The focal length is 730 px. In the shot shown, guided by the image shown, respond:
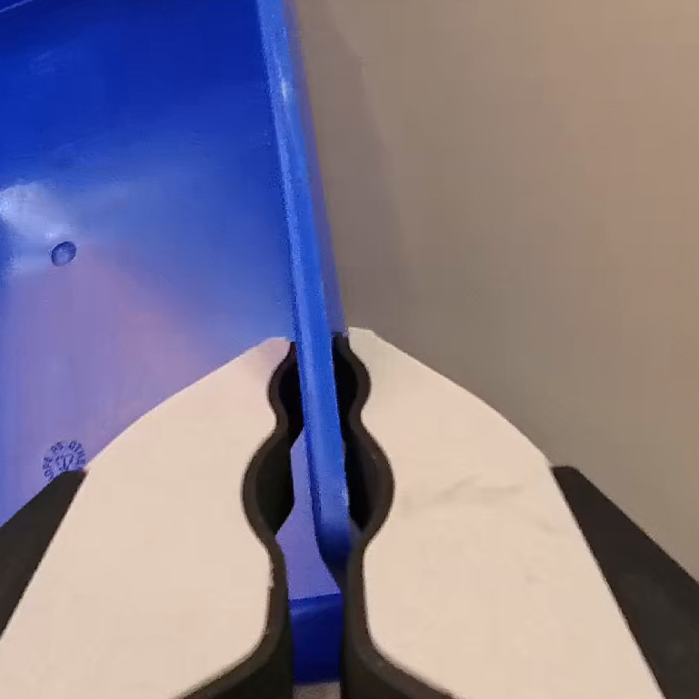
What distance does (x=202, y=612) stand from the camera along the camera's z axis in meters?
0.072

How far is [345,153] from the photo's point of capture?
24.6 centimetres

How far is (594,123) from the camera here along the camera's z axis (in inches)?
8.98

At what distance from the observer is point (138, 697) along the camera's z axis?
0.063 metres

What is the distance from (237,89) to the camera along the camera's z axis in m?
0.256

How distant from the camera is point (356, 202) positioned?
237 mm

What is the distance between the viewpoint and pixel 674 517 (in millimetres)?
179

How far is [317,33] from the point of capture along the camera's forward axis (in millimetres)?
270
